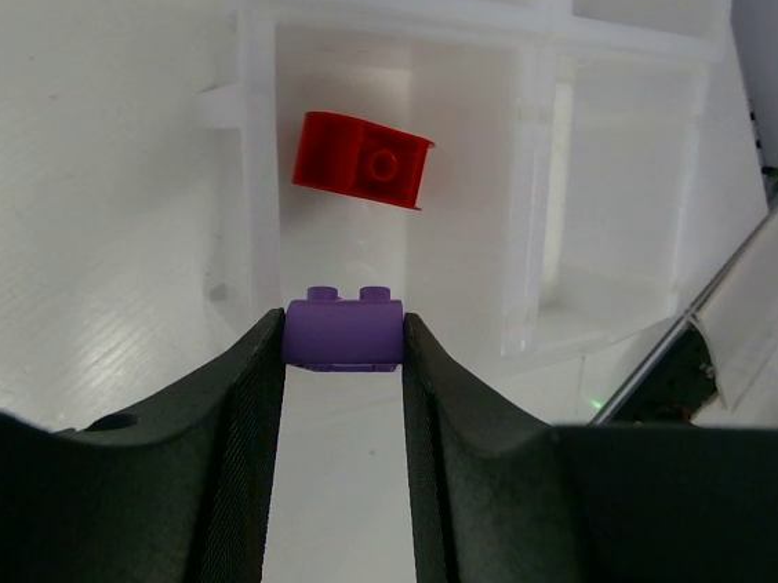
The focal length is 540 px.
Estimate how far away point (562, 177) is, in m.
0.34
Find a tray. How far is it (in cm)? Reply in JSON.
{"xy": [255, 170], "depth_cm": 17.2}
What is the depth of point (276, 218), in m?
0.18
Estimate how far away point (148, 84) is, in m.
0.22
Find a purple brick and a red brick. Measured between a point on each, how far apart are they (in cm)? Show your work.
Purple brick: pixel (342, 324), depth ≈ 13.6 cm
Red brick: pixel (362, 160), depth ≈ 22.9 cm
Difference in the image plane ≈ 5.8 cm
Depth difference = 22.9 - 13.6 = 9.3 cm
Straight-line distance = √(difference in the image plane² + depth difference²) = √(5.8² + 9.3²) = 11.0 cm
